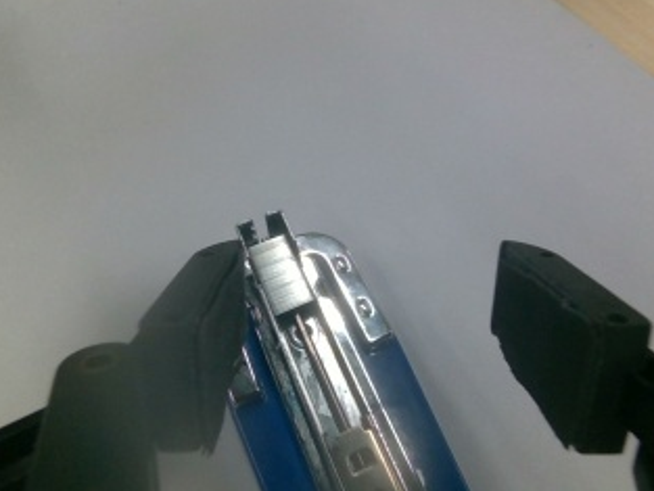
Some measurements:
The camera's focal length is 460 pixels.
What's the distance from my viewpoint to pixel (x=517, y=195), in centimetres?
Approx. 18.7 cm

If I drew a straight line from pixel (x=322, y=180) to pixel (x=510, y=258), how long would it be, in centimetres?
Approx. 11.4 cm

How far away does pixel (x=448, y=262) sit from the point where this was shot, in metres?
Approx. 0.172 m

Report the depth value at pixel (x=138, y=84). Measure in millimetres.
Approx. 229 mm

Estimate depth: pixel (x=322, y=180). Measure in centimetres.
Approx. 19.4 cm

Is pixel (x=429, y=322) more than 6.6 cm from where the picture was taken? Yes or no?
Yes

